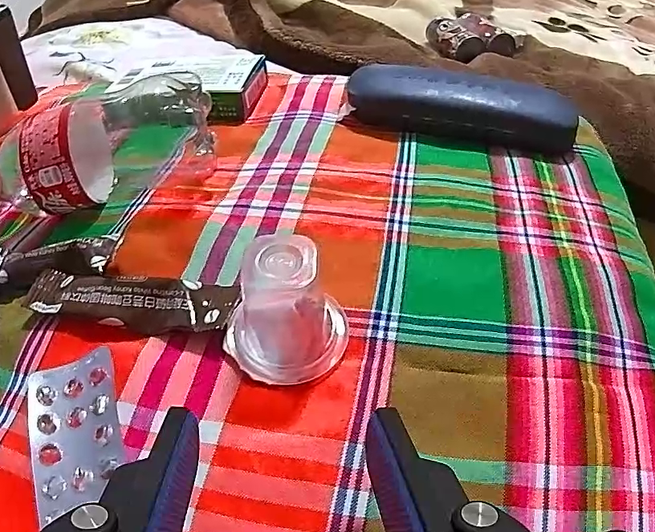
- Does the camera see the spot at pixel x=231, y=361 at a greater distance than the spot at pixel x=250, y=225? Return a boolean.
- False
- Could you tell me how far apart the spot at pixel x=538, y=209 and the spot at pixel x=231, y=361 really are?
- 6.5 inches
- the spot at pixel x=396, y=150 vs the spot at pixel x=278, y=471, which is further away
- The spot at pixel x=396, y=150
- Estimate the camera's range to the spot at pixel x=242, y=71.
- 12.2 inches
